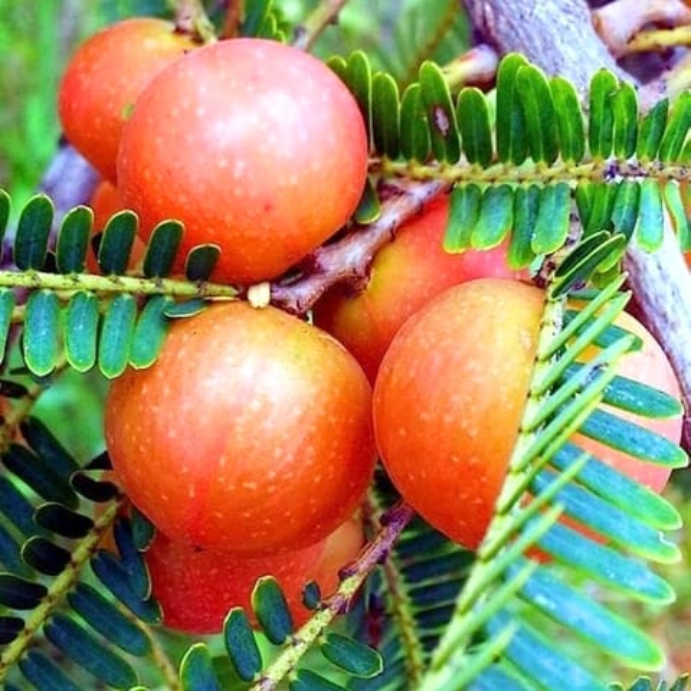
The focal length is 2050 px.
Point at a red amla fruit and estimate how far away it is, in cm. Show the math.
Position in the image: (480, 400)
Opposite edges: (379, 446), (641, 328)
Apparent size = √((641 − 379)² + (446 − 328)²) = 287 px
True size ≈ 2.8 cm
Distance from the camera = focal length × true size / apparent size = 2050 × 2.8 / 287 = 20.0 cm
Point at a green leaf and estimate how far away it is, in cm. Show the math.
Position in the image: (590, 621)
Opposite edges: (513, 569), (661, 664)
Apparent size = √((661 − 513)² + (664 − 569)²) = 176 px
True size ≈ 1.5 cm
Distance from the camera = focal length × true size / apparent size = 2050 × 1.5 / 176 = 17.5 cm
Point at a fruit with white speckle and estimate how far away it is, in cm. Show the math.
Position in the image: (244, 431)
Opposite edges: (105, 431), (370, 434)
Apparent size = √((370 − 105)² + (434 − 431)²) = 265 px
True size ≈ 2.7 cm
Distance from the camera = focal length × true size / apparent size = 2050 × 2.7 / 265 = 20.9 cm
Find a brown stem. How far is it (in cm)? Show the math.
Position in the image: (354, 248)
Opposite edges: (282, 308), (442, 180)
Apparent size = √((442 − 282)² + (308 − 180)²) = 205 px
True size ≈ 2.3 cm
Distance from the camera = focal length × true size / apparent size = 2050 × 2.3 / 205 = 23.0 cm
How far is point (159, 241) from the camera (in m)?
0.211
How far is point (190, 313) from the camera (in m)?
0.212
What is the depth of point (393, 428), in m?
0.203
